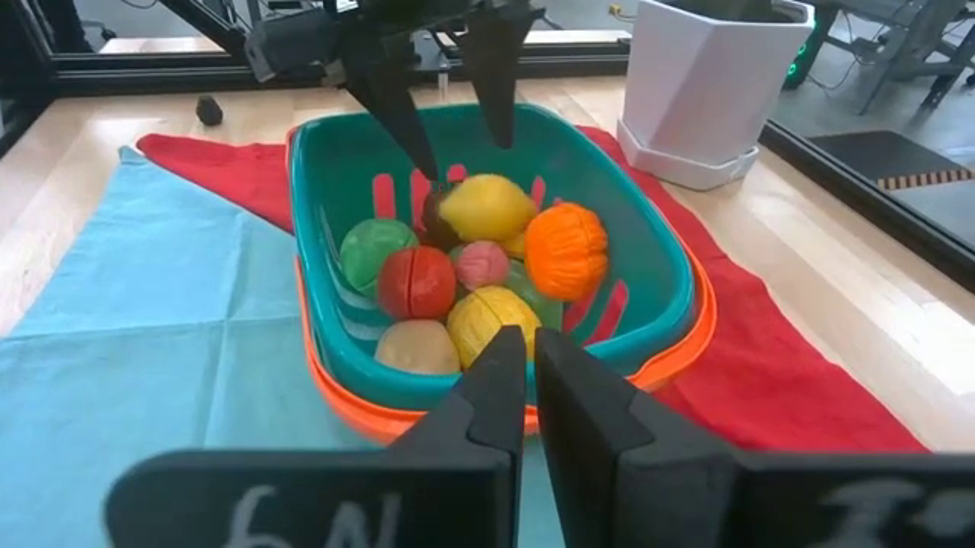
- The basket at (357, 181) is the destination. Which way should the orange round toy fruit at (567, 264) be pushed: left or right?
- Left
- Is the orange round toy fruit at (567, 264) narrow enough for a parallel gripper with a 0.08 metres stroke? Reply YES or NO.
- YES
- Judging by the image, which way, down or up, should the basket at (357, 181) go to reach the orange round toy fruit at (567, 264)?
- Down
